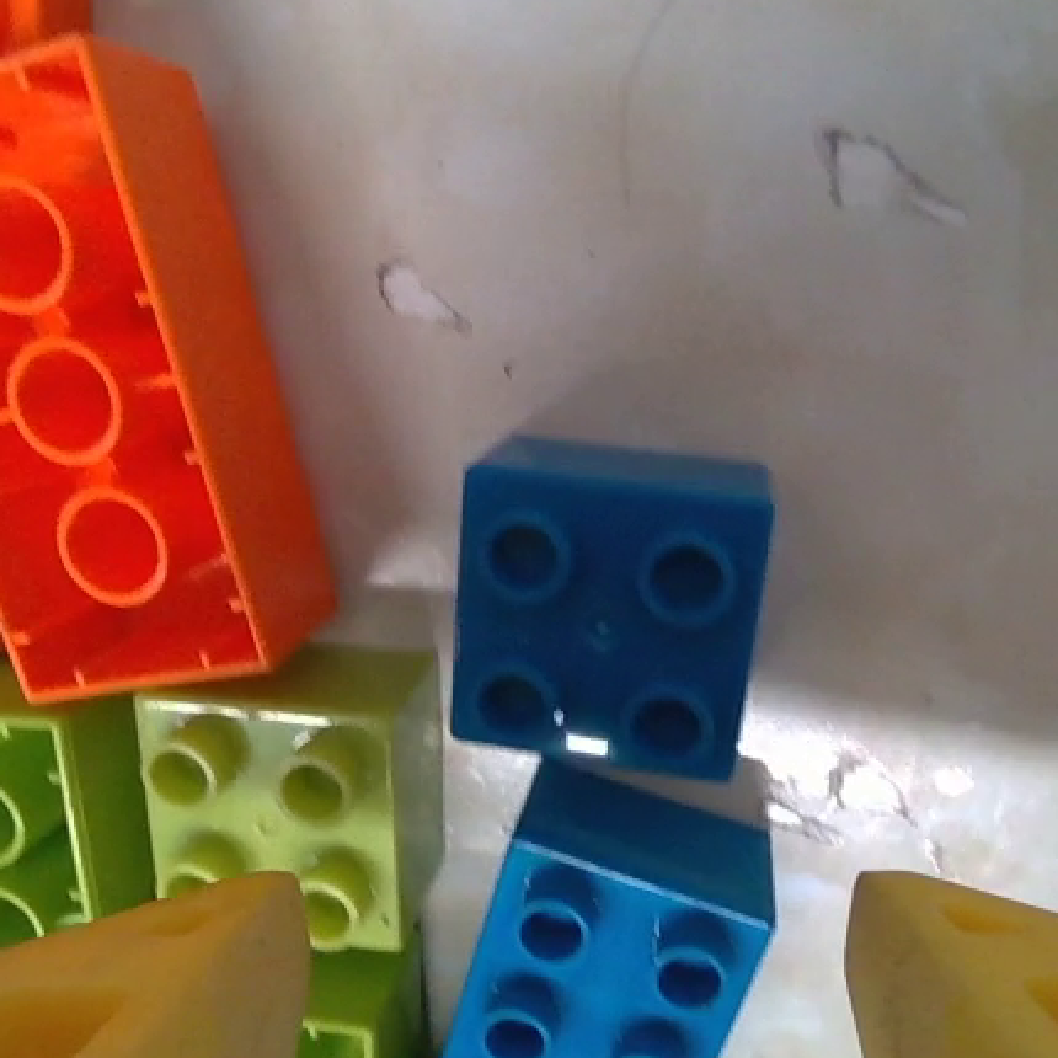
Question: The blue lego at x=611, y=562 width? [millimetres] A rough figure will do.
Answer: I'd estimate 30mm.

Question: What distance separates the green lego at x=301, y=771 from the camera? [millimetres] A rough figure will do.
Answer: The depth is 110mm.

